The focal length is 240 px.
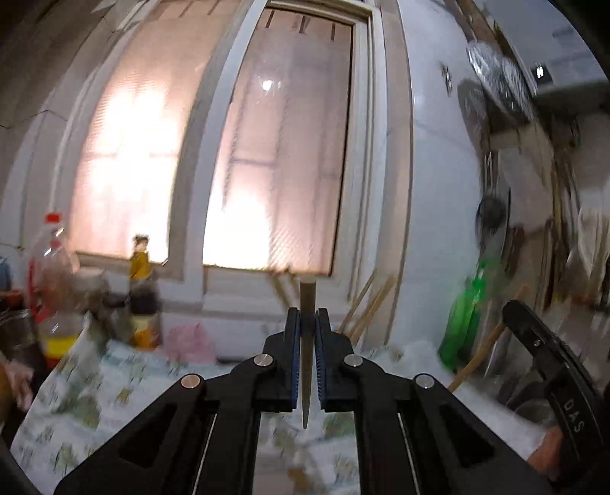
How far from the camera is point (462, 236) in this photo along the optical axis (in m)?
0.45

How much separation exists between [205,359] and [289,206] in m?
0.38

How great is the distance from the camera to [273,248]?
21.81 inches

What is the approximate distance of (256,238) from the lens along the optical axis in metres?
0.54

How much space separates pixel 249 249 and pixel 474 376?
54.7cm

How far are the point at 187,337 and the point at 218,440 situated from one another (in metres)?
0.42

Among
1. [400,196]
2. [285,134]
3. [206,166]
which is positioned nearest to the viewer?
[206,166]

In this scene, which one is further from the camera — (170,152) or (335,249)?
(335,249)

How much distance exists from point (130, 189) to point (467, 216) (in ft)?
2.54

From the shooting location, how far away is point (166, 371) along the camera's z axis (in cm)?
31.4

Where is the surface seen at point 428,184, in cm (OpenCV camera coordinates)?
(25.6, -14.3, 41.5)

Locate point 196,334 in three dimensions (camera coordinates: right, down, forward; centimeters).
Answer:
(-20.8, 15.5, 40.2)

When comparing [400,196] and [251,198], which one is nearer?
[400,196]

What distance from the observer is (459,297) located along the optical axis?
0.46 m

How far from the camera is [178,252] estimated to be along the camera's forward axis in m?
0.42

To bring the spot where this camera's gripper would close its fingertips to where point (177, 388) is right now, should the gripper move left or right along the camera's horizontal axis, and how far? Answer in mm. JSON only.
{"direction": "left", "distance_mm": 41}

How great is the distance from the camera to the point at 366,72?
51.8 cm

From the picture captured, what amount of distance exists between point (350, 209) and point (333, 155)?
14.9 cm

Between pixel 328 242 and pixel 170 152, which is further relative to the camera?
pixel 328 242

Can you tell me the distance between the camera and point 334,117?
547mm

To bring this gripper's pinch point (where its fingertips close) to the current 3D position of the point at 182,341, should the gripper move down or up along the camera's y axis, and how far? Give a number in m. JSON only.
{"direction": "down", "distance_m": 0.131}

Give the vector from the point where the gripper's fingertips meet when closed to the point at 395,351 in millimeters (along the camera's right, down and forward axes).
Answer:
(178, 154, 271)

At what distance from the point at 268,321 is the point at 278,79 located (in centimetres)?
61.9

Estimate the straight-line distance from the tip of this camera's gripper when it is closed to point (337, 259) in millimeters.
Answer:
446

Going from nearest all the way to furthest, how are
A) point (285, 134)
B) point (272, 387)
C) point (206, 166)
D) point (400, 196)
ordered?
point (272, 387) → point (206, 166) → point (400, 196) → point (285, 134)

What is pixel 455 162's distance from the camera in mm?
428

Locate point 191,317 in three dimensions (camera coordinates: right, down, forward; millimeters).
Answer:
(-223, 127, 420)
